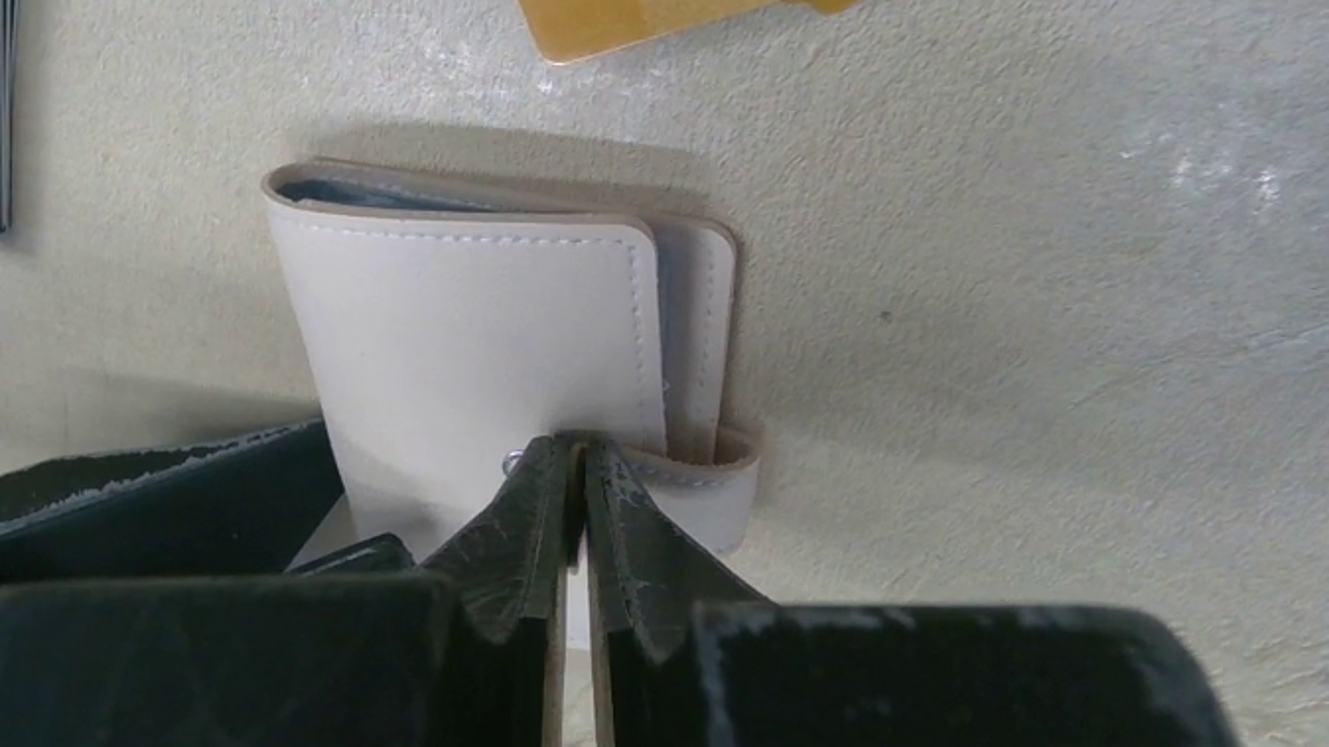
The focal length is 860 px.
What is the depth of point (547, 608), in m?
0.077
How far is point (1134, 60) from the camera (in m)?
0.102
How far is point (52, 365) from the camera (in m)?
0.224
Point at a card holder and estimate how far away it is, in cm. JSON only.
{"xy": [515, 316], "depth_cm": 14.2}
